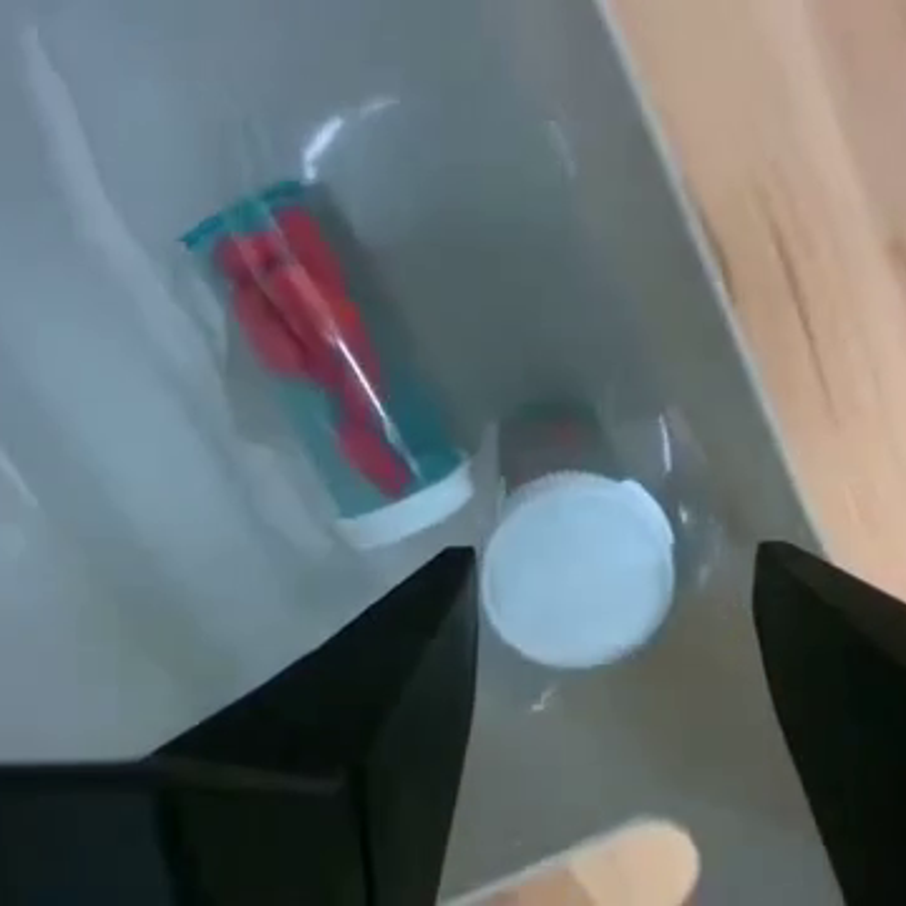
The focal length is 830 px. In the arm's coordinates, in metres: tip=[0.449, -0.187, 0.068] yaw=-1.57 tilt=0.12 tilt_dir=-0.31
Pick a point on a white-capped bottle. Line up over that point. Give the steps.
White-capped bottle: at (580, 567)
Where the gripper would land: (636, 588)
Error right in the picture ~ -0.008 m
Error up in the picture ~ 0.003 m
Picture right, in the arm's axes = (cos(yaw), sin(yaw)) = (cos(-1.57), sin(-1.57)) = (0.001, -1.000)
Picture up, in the arm's axes = (-sin(yaw), cos(yaw)) = (1.000, 0.001)
Move = error right * picture right + error up * picture up = -0.008 * (0.001, -1.000) + 0.003 * (1.000, 0.001) = (0.003, 0.008) m
Goal = tip + move = (0.449, -0.187) + (0.003, 0.008) = (0.452, -0.179) m
Length of the move = sqrt(0.003**2 + 0.008**2) = 0.009 m
Already lined up (within 0.02 m)? 0.009 < 0.02, so yes
